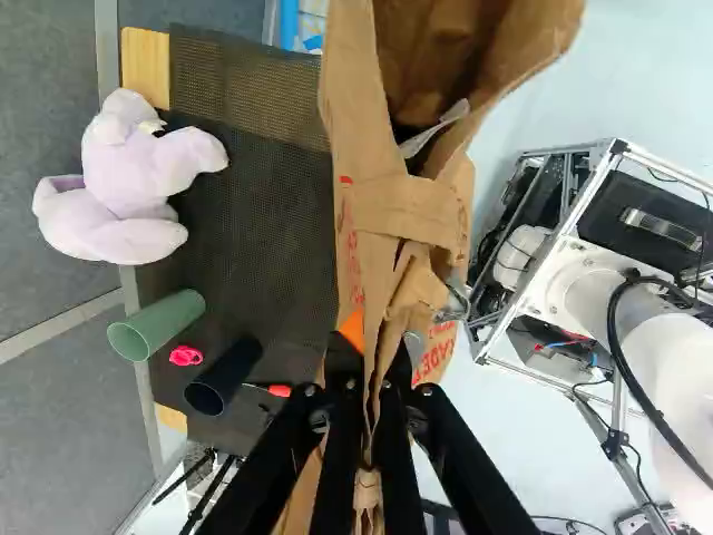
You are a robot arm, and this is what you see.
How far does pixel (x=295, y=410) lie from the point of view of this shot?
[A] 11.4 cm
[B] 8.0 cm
A
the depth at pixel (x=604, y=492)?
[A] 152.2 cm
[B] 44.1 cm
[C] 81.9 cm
A
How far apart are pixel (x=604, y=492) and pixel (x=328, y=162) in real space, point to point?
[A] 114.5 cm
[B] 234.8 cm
B
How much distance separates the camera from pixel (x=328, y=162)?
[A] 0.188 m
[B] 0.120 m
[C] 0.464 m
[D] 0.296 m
C
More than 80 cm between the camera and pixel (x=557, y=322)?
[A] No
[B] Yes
A
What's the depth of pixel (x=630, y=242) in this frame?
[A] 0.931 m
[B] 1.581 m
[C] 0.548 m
C
